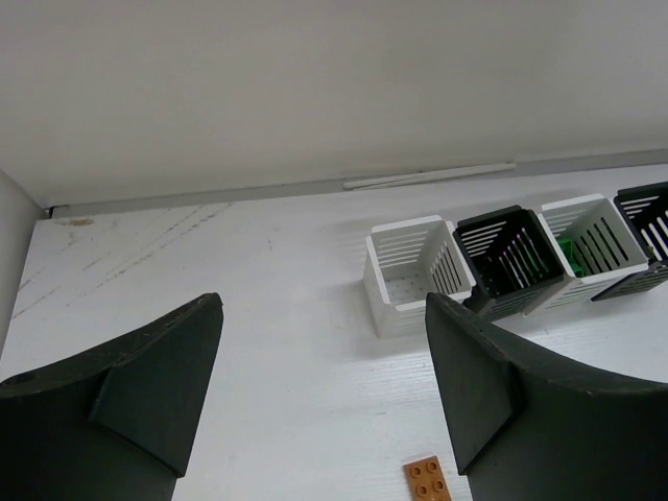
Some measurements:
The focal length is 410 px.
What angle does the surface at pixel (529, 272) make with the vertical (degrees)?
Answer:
1
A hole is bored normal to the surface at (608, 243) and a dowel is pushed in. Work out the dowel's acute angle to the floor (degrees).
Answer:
1
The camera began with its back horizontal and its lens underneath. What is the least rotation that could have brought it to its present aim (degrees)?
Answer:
28
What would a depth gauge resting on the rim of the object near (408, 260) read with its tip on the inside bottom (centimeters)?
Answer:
10
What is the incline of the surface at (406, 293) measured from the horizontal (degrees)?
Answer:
2
